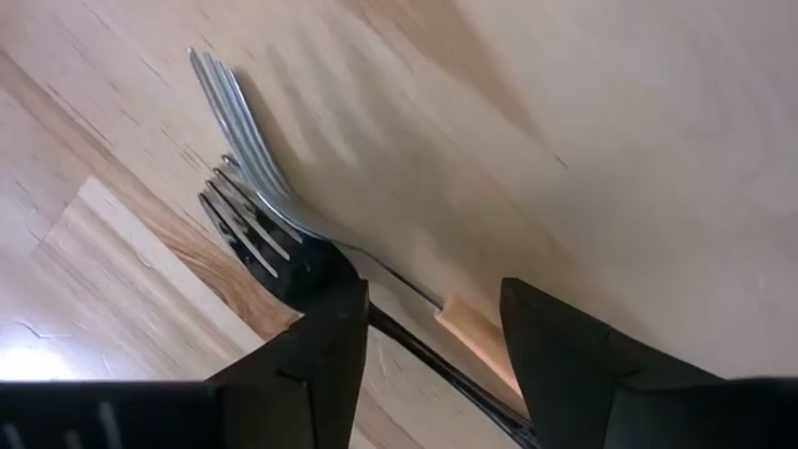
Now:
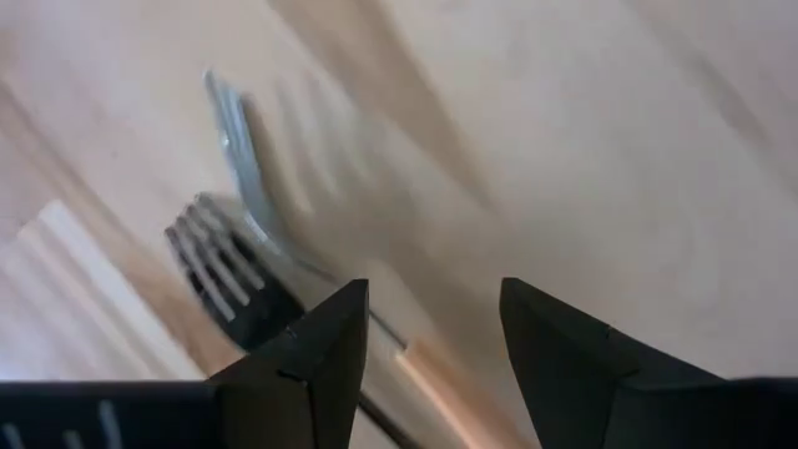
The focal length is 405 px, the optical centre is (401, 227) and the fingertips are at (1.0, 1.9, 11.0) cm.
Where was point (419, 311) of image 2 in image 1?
[454, 265]
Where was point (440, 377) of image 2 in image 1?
[484, 329]
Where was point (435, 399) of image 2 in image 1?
[481, 350]
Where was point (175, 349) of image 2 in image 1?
[228, 314]
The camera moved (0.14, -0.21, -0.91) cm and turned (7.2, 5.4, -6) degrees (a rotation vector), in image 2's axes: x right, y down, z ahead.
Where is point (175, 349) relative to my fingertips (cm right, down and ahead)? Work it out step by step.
Match in image 1: (228, 314)
Lens distortion: small, but the parallax is too slight for a reliable depth
Estimated depth ≈ 13.4 cm
Right of the camera = (x - centre x) · depth / focal length = (175 - 401) · 13.4 / 405 = -7.5 cm
Down from the camera = (y - centre y) · depth / focal length = (349 - 227) · 13.4 / 405 = 4.0 cm
Offset = (right, down, depth) - fingertips = (-7.5, 4.0, 13.4) - (1.0, 1.9, 11.0) = (-8.5, 2.1, 2.4) cm
Would the fingertips close on that exact spot? no
